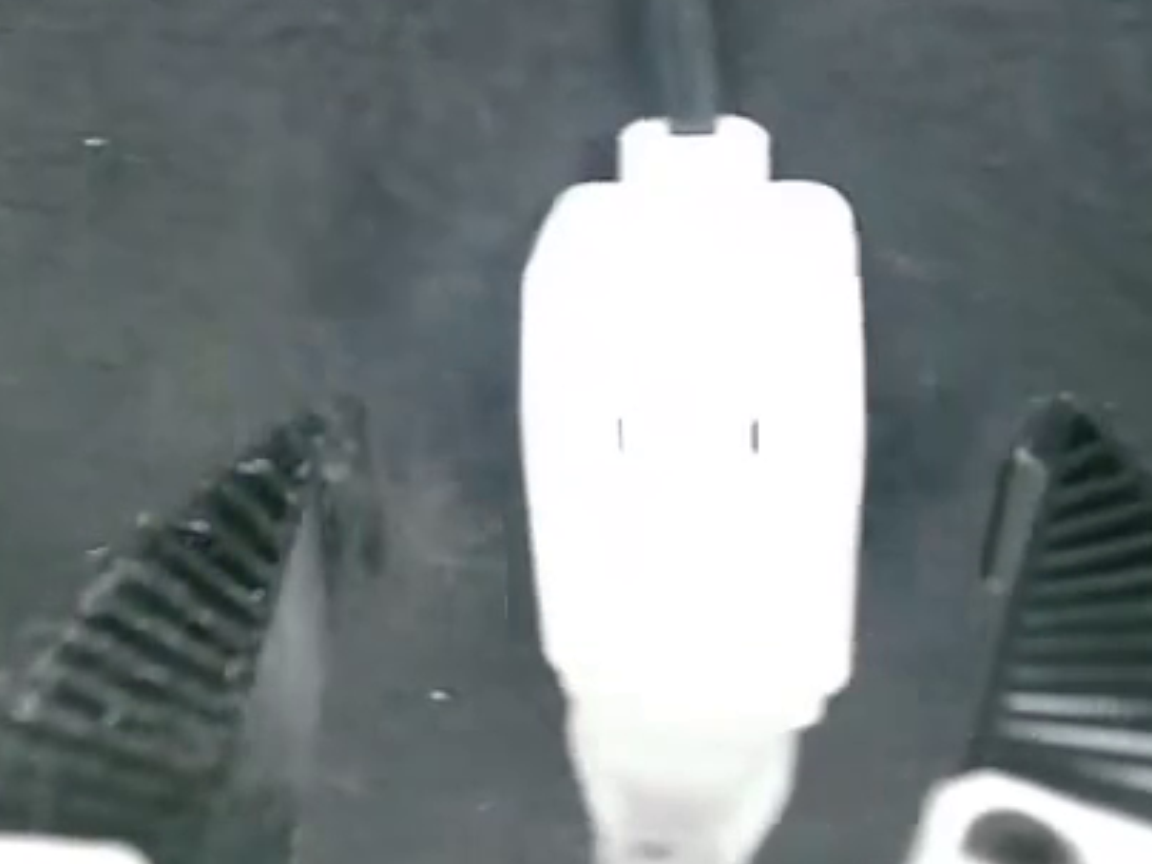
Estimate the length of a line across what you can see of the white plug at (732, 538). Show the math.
True size ≈ 2.9 cm
Endpoints: (531, 538), (856, 538)
Size in the image = 856 - 531 = 325 px
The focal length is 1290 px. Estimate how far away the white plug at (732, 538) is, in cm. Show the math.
Depth = focal length * true size / size in the image = 1290 * 2.9 / 325 = 11.5 cm
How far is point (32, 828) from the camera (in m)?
0.080
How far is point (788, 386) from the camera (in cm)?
10.8
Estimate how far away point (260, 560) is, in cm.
10.4
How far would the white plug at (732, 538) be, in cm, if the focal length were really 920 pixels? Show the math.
Depth = focal length * true size / size in the image = 920 * 2.9 / 325 = 8.2 cm
